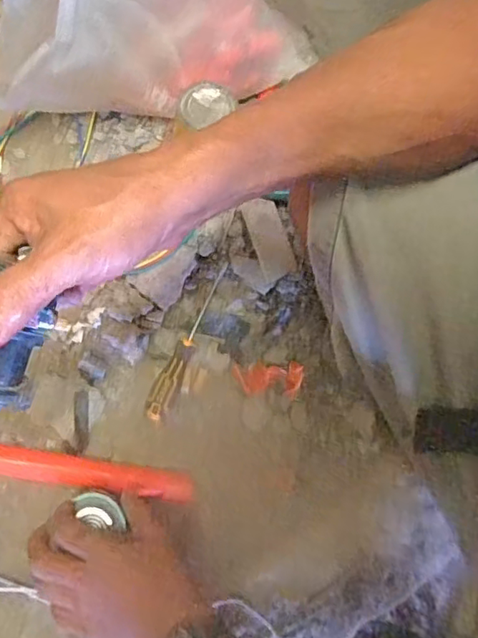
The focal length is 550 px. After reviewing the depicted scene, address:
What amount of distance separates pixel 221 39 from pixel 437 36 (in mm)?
461

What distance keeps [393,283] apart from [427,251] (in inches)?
1.23

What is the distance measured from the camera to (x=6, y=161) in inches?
28.80

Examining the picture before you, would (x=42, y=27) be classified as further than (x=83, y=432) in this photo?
No

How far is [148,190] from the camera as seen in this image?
0.833 ft

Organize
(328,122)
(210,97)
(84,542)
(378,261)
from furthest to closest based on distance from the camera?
(210,97) > (84,542) > (378,261) > (328,122)

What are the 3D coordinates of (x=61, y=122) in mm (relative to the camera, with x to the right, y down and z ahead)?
(-266, -295, 760)

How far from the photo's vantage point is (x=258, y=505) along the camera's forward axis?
2.381ft

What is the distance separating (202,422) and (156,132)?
0.414 m

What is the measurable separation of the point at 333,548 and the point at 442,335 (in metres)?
0.379

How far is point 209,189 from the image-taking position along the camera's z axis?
27.1 cm

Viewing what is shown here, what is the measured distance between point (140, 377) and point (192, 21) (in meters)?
0.471

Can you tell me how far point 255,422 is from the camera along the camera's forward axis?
0.712 metres

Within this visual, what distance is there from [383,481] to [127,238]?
1.679 feet

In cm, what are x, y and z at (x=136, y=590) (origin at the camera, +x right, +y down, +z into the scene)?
(-8.9, 21.9, 49.3)

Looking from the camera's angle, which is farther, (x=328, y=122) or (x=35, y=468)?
(x=35, y=468)

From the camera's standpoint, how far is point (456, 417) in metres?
0.433

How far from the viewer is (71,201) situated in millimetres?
247

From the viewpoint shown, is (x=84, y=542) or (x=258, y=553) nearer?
(x=84, y=542)

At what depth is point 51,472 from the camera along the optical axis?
26.06 inches

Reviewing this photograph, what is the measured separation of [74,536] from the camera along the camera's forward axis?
1.632 feet

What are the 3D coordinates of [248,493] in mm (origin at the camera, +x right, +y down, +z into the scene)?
(5, 205, 727)

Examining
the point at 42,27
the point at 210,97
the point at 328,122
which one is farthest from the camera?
the point at 210,97
